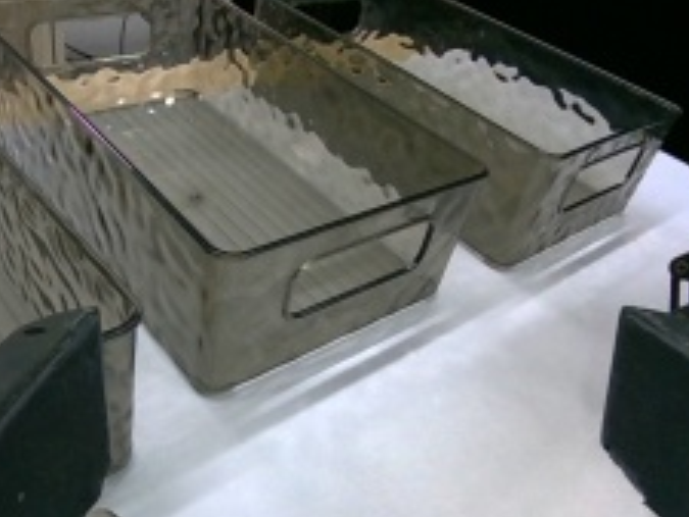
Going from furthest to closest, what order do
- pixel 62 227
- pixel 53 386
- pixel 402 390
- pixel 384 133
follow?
pixel 384 133 > pixel 402 390 > pixel 62 227 > pixel 53 386

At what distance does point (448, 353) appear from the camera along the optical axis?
1.067 ft

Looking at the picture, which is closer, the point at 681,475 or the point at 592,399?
the point at 681,475

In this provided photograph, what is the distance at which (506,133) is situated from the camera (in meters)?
0.358

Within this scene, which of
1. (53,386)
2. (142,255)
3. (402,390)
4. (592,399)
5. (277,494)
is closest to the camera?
(53,386)

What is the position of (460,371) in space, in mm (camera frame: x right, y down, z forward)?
(55, 54, 317)

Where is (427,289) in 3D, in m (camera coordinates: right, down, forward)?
(0.042, 0.016, 0.348)

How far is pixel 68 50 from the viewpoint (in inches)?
16.31

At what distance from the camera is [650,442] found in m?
0.089

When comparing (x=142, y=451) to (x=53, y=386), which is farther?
(x=142, y=451)

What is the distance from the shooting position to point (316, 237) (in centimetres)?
25.1

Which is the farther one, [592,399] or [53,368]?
[592,399]

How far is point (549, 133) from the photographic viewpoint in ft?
1.661

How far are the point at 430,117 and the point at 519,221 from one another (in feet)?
0.258

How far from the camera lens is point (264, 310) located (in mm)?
259

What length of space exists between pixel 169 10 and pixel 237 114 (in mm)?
80

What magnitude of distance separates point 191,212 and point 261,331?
0.423 feet

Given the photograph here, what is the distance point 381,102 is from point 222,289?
0.542ft

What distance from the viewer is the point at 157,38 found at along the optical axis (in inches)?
17.78

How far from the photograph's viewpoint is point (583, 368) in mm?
338

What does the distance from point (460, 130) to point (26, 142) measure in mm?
236

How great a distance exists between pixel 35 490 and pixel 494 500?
225 mm

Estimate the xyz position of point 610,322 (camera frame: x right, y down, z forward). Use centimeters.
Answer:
(14.6, 3.6, 37.3)
